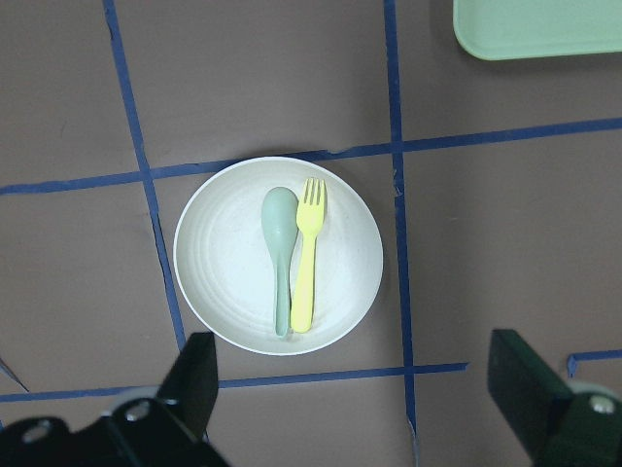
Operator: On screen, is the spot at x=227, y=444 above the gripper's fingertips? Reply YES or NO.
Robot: NO.
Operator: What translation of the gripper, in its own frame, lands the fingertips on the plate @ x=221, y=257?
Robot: Left 0.117 m, down 0.048 m, forward 0.293 m.
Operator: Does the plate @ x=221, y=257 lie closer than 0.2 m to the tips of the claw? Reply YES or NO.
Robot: NO.
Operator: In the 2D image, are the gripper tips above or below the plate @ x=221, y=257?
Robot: Below.
